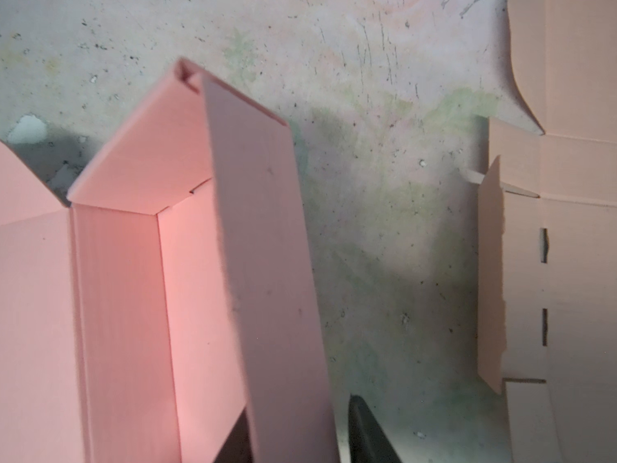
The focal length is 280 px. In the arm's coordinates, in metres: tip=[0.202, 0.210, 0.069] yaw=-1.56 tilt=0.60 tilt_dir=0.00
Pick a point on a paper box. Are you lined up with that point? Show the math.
Paper box: pixel (103, 325)
Going straight down, the gripper lands at: (298, 366)
Error right in the picture: about -0.090 m
Error up in the picture: about 0.025 m
Picture right, in the arm's axes = (cos(yaw), sin(yaw)) = (cos(-1.56), sin(-1.56)) = (0.011, -1.000)
Picture up, in the arm's axes = (-sin(yaw), cos(yaw)) = (1.000, 0.011)
Move = error right * picture right + error up * picture up = -0.090 * (0.011, -1.000) + 0.025 * (1.000, 0.011) = (0.024, 0.090) m
Goal = tip + move = (0.202, 0.210) + (0.024, 0.090) = (0.226, 0.300) m
Distance to move = sqrt(0.024^2 + 0.090^2) = 0.093 m
Lined up (within 0.02 m)? 0.093 >= 0.02, so no
